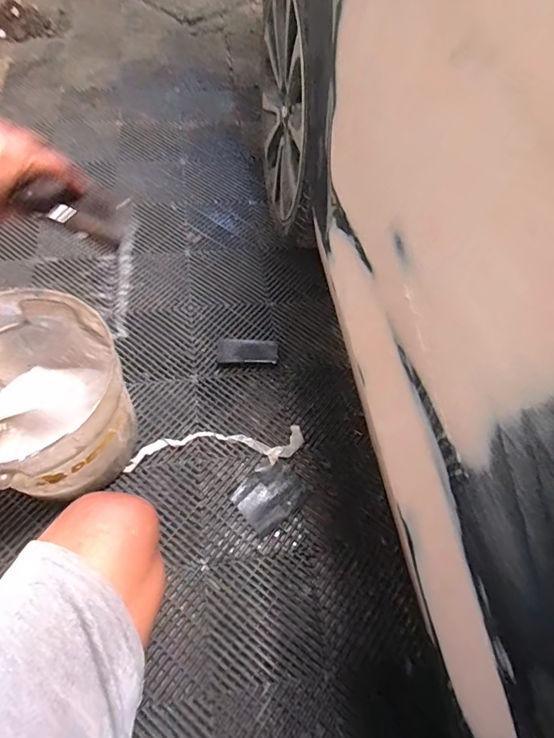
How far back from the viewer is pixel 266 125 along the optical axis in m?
1.228

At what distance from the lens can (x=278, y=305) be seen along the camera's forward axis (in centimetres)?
113.9

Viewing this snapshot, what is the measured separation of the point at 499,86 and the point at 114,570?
0.579 metres

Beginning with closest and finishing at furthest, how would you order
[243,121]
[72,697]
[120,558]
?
[72,697] < [120,558] < [243,121]

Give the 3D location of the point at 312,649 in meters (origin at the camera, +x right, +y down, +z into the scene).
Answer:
(0.063, 0.491, 0.772)

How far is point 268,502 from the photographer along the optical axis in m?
0.890

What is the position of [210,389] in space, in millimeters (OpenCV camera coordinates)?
(-153, 47, 1016)

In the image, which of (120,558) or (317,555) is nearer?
(120,558)

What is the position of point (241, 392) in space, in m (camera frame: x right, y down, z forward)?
(-0.082, 0.054, 1.019)

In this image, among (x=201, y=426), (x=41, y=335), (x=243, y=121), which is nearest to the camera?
(x=41, y=335)

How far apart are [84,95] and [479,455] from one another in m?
1.734

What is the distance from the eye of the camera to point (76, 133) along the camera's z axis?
1.470 meters

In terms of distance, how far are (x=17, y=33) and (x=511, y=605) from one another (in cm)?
228.1

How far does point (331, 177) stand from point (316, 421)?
529mm

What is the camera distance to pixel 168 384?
101.5 cm

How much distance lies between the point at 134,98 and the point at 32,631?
1.639 m

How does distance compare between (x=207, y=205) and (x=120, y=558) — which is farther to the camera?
(x=207, y=205)

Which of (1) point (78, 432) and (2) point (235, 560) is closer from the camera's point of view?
(1) point (78, 432)

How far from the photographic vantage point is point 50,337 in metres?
0.836

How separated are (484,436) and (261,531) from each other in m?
0.592

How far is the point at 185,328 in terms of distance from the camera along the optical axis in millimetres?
1088

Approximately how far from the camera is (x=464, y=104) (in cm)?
34.7

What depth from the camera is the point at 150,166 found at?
1400mm
